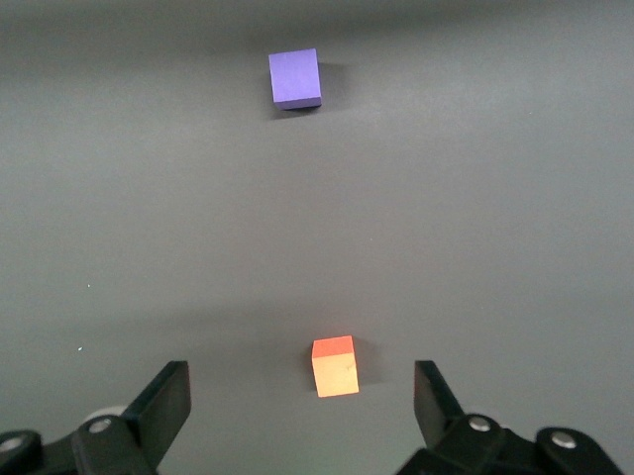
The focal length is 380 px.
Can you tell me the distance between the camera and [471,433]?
10.1 cm

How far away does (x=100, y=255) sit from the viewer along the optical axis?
60.0 cm

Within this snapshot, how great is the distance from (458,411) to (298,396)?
0.56 metres

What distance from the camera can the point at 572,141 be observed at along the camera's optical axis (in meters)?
0.55

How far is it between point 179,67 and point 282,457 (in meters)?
0.64

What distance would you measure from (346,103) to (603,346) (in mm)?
546

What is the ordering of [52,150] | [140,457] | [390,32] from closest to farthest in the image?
[140,457], [390,32], [52,150]

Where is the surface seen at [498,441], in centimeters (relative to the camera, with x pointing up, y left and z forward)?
(-5.2, -4.6, 9.8)

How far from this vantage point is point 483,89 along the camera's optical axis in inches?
21.22

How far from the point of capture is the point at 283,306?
0.60 metres

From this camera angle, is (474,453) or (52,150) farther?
(52,150)

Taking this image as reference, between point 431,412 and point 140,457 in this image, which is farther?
point 431,412

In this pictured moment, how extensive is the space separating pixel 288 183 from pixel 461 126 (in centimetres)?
26.2

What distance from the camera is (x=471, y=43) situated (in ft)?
1.74

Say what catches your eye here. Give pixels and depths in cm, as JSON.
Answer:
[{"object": "purple block", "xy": [295, 78], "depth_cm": 50.0}, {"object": "orange block", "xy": [336, 365], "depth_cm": 55.7}]

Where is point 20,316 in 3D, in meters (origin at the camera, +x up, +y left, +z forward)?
(-0.127, 0.491, 0.622)

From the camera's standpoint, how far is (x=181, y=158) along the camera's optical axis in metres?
0.57

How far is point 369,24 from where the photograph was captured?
532mm
